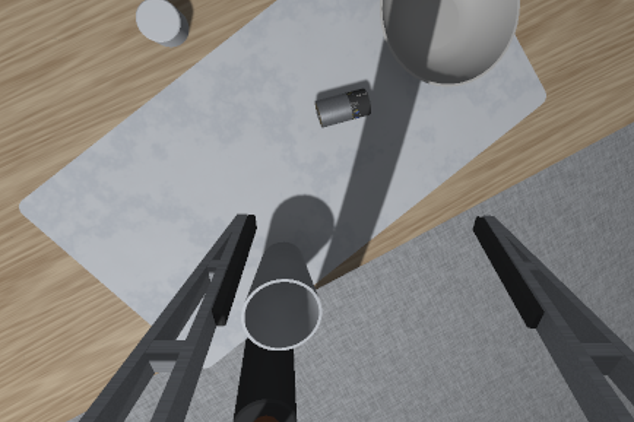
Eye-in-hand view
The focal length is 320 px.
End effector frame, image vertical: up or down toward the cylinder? up
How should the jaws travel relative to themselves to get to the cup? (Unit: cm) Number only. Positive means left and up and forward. [7, -27, 18]
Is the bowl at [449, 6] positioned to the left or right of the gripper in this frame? right
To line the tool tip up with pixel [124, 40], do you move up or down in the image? up
